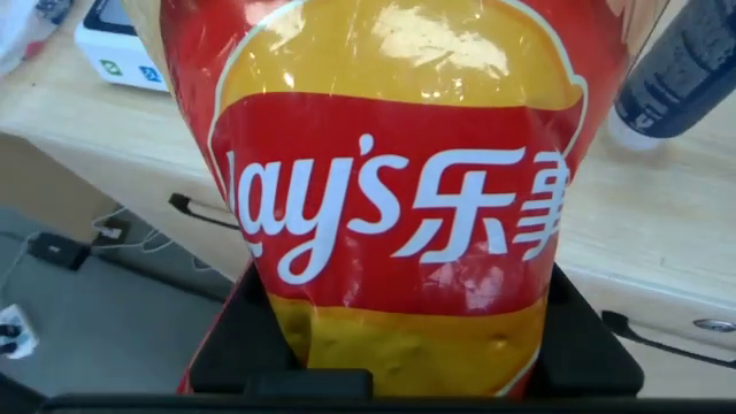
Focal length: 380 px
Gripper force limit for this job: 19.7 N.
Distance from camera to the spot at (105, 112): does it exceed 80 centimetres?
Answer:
no
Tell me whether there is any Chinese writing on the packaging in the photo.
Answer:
Yes, there are Chinese characters on the packaging.
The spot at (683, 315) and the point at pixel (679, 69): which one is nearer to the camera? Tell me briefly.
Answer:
That's the point at pixel (679, 69).
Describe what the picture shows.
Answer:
A shiny red and yellow Lay's bag fills the middle of the view between black gripper parts, with a pale wooden surface, black handles, a dark blue container and a grey floor with cables behind it.
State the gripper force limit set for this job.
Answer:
19.7 N
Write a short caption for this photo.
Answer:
A red and yellow Lay's bag held up close to the camera in front of a light wood surface.
